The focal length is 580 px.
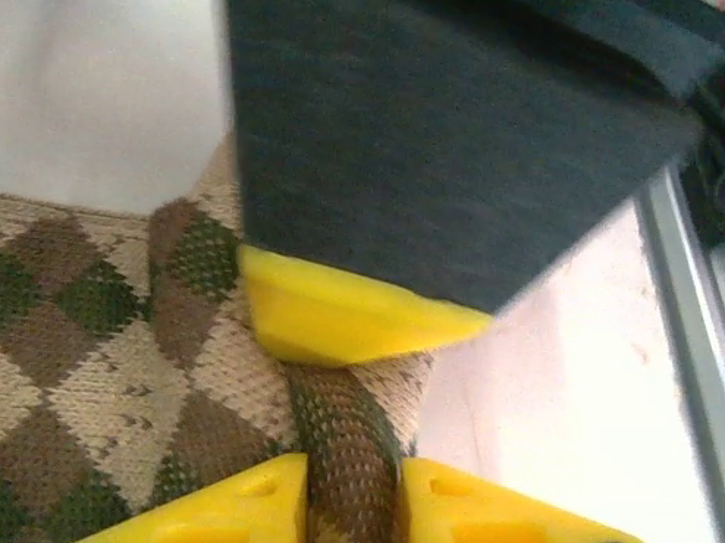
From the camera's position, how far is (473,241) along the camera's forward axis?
65 millimetres

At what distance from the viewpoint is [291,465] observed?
0.086 metres

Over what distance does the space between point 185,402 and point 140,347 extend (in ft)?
0.066

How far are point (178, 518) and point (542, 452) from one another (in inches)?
4.49

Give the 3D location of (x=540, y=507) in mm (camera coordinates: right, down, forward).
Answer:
(23, 30, 73)

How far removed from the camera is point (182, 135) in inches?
5.48

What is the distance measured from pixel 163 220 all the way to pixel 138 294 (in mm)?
17

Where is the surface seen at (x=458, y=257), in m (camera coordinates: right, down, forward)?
(0.011, -0.002, 0.067)

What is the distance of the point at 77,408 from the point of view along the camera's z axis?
101mm

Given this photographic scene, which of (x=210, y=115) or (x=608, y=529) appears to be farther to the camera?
(x=210, y=115)

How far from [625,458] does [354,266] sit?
0.144m

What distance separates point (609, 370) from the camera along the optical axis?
18.7 cm

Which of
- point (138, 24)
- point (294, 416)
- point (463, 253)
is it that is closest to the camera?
point (463, 253)

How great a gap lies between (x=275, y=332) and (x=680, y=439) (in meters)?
0.165

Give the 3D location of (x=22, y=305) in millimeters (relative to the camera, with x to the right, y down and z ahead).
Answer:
(-63, 6, 104)

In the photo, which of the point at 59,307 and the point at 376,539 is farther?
the point at 59,307

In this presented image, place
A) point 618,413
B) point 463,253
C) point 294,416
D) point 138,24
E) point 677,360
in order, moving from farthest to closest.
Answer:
point 677,360 → point 618,413 → point 138,24 → point 294,416 → point 463,253

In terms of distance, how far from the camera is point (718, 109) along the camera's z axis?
287 mm

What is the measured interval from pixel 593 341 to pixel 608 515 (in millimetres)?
53

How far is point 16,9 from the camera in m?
0.129

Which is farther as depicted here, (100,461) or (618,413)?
(618,413)

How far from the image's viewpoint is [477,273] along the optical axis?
69 mm

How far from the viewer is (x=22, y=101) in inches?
4.78
